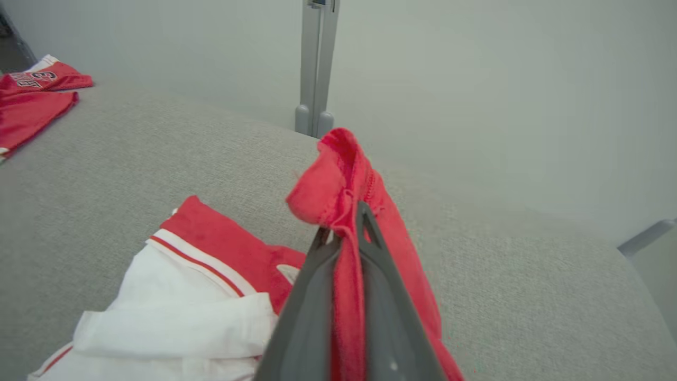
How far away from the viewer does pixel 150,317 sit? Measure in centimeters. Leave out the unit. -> 17.7
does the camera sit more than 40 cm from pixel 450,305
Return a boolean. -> False
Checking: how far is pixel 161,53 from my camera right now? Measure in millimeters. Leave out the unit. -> 713
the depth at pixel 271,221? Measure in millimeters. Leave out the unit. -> 274
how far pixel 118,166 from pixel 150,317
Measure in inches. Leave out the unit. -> 8.0
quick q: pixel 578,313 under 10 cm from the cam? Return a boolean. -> False
